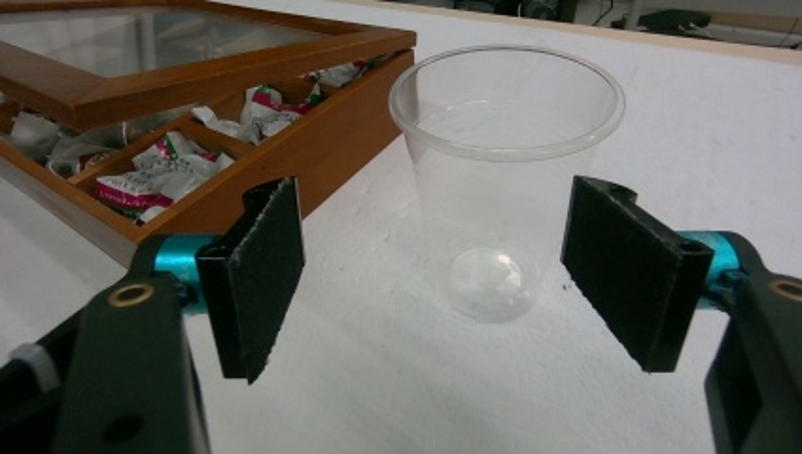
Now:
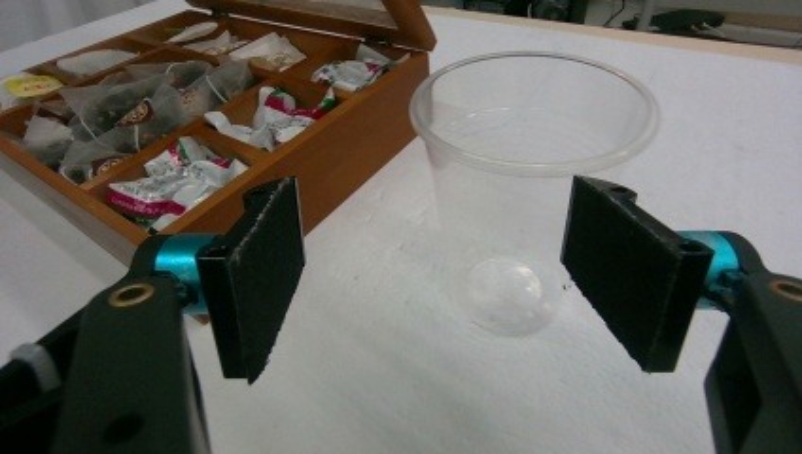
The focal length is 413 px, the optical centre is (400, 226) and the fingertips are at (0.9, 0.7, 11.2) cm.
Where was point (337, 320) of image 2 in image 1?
[323, 309]
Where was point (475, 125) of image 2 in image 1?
[455, 117]
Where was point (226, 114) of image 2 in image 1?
[213, 109]
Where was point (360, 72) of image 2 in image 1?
[346, 68]
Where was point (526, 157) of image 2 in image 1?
[507, 148]
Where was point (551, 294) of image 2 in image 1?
[530, 281]
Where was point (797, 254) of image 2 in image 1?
[765, 241]
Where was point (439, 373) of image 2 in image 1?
[422, 359]
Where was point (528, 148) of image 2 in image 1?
[508, 138]
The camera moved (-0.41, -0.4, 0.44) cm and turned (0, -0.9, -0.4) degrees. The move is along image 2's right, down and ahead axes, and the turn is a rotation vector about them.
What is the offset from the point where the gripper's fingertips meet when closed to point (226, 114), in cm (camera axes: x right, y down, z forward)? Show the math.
Match in image 1: (213, 109)
Lens distortion: small
Without the rotation = (213, 109) rotated by (0, 0.9, 0.4) degrees = (222, 109)
Parallax in y = 109 - 114 = -5 px, too small to triangulate
Depth ~ 22.6 cm
Right of the camera = (x - centre x) * depth / focal length = (226 - 400) * 22.6 / 413 = -9.5 cm
Down from the camera = (y - centre y) * depth / focal length = (114 - 226) * 22.6 / 413 = -6.1 cm
From the fingertips = (right, down, depth) - fingertips = (-9.5, -6.1, 22.6) - (0.9, 0.7, 11.2) = (-10.4, -6.8, 11.4) cm
Between the fingers? no
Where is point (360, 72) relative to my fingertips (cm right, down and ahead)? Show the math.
Match in image 1: (346, 68)
Lens distortion: small
Without the rotation = (346, 68) rotated by (0, 0.9, 0.4) degrees = (354, 68)
Parallax in x = 354 - 360 = -6 px, too small to triangulate
Depth ~ 24.7 cm
Right of the camera = (x - centre x) * depth / focal length = (360 - 400) * 24.7 / 413 = -2.4 cm
Down from the camera = (y - centre y) * depth / focal length = (72 - 226) * 24.7 / 413 = -9.2 cm
From the fingertips = (right, down, depth) - fingertips = (-2.4, -9.2, 24.7) - (0.9, 0.7, 11.2) = (-3.3, -9.9, 13.5) cm
Between the fingers? no
